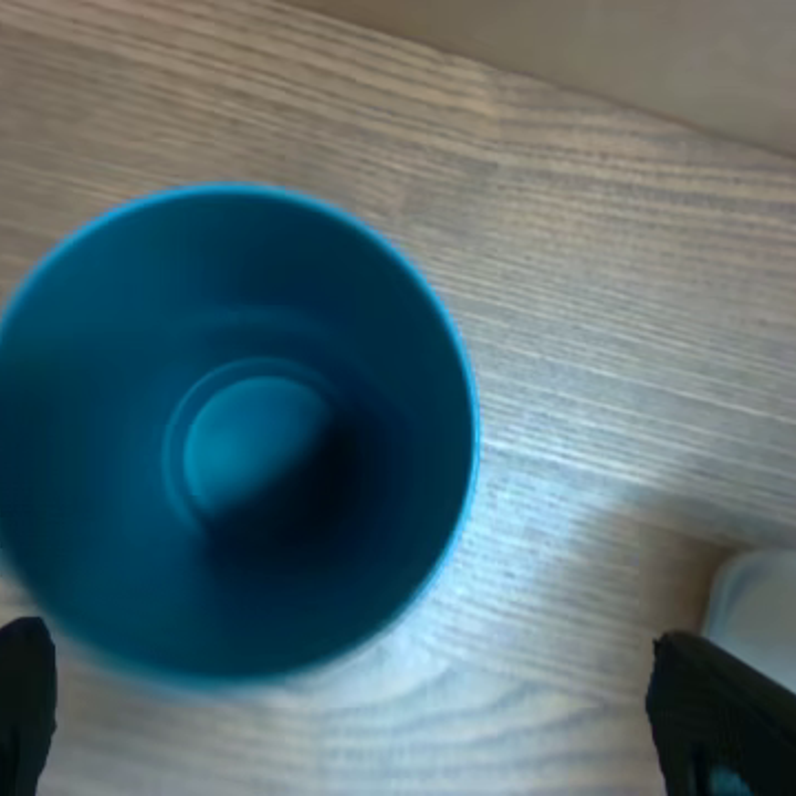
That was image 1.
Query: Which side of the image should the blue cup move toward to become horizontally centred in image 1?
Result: right
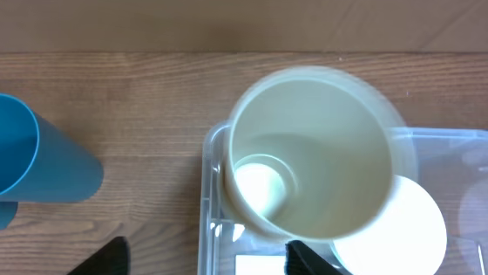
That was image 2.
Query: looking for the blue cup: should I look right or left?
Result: left
